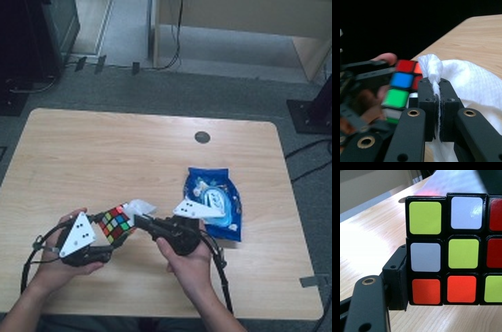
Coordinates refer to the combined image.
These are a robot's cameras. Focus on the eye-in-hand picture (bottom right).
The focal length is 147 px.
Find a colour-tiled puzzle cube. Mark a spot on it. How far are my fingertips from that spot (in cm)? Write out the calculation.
Where the fingertips would meet: at (455, 253), depth ~ 11.2 cm
Colour-tiled puzzle cube: at (463, 252), depth ~ 8.0 cm
Forward = object depth - fingertip depth = 8.0 - 11.2 = -3.2 cm
Right of the fingertips ~ 0.2 cm
Down from the fingertips ~ -0.1 cm
Total distance = sqrt(forward**2 + right**2 + down**2) = sqrt((-3.2)**2 + 0.2**2 + (-0.1)**2) = 3.2 cm
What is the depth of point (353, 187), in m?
1.38
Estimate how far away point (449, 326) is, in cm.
16.2
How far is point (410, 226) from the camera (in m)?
0.08
